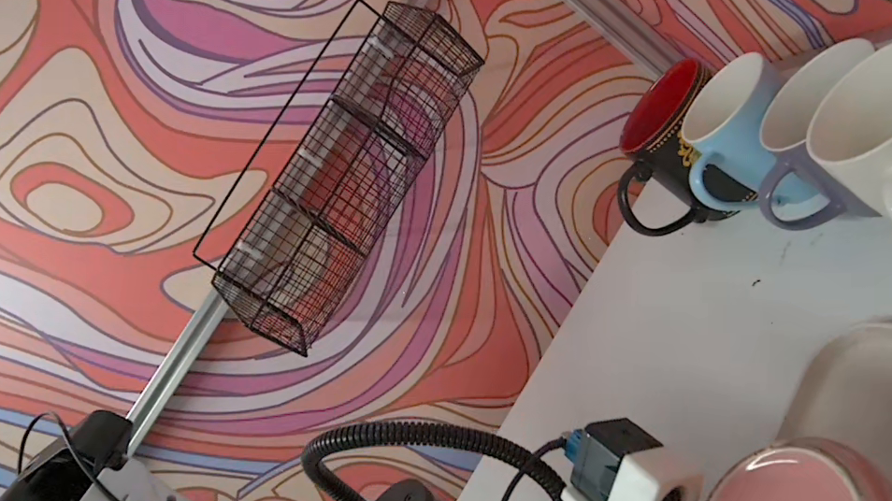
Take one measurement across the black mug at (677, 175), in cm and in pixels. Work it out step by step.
Actual size ≈ 13.1 cm
Opposite edges: (648, 92), (694, 222)
Apparent size = √((694 − 648)² + (222 − 92)²) = 138 px
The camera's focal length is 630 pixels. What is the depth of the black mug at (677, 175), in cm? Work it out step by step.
Distance from the camera = focal length × actual size ÷ apparent size = 630 × 13.1 ÷ 138 = 59.8 cm
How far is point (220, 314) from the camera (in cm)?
75.4
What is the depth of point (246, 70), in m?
0.773
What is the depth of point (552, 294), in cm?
86.2
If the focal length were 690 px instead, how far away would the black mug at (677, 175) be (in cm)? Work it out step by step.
Distance from the camera = focal length × actual size ÷ apparent size = 690 × 13.1 ÷ 138 = 65.5 cm
